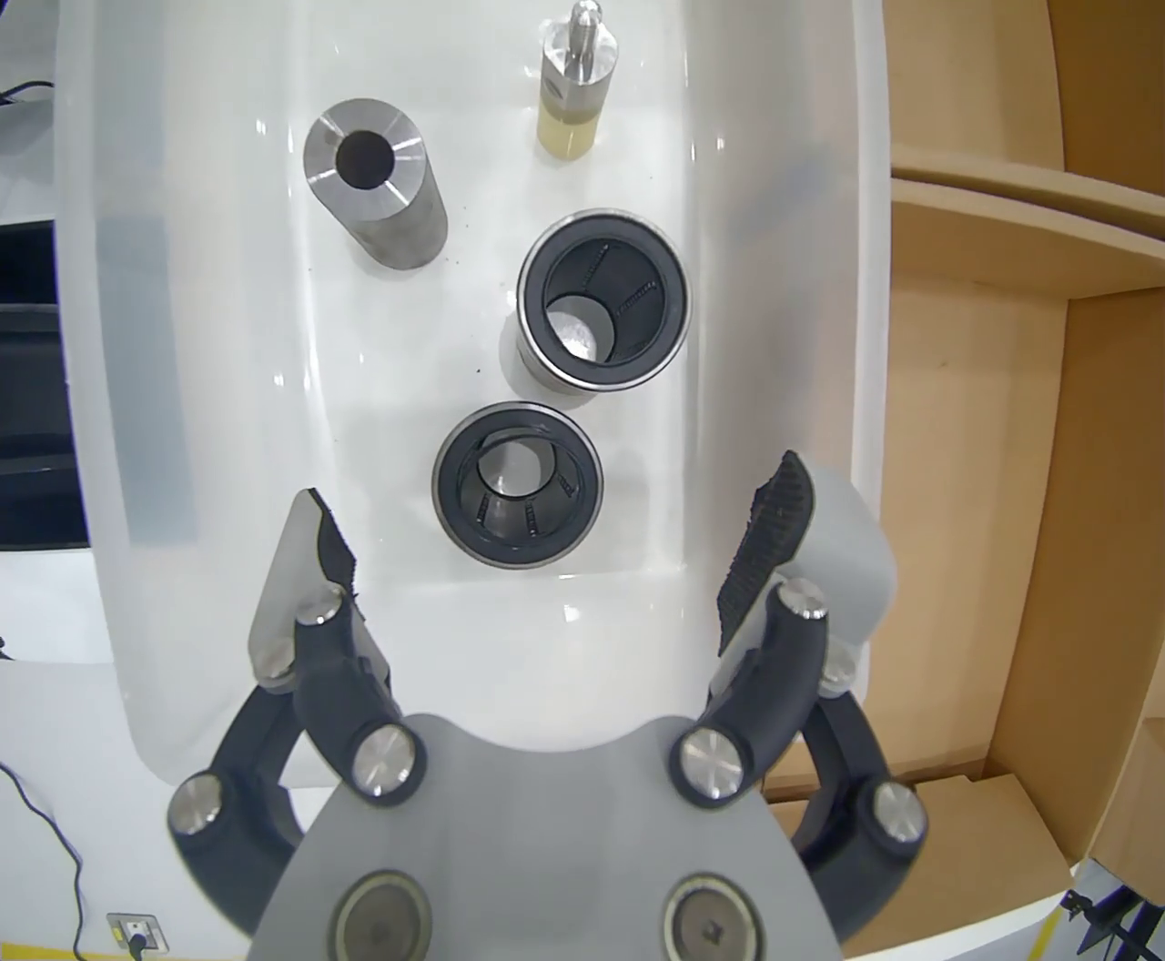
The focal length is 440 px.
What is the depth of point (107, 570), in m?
0.095
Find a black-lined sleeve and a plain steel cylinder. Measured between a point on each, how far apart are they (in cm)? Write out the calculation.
Black-lined sleeve: pixel (518, 551), depth: about 13.9 cm
Plain steel cylinder: pixel (390, 210), depth: about 13.6 cm
Offset across the image: about 11.6 cm
Depth offset = 13.9 - 13.6 = 0.3 cm
Distance = sqrt(offset across the image^2 + depth offset^2) = sqrt(11.6^2 + 0.3^2) = 11.6 cm
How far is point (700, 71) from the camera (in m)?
0.179
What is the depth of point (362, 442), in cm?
19.3
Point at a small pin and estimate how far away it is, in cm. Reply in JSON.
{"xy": [574, 82], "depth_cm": 14.0}
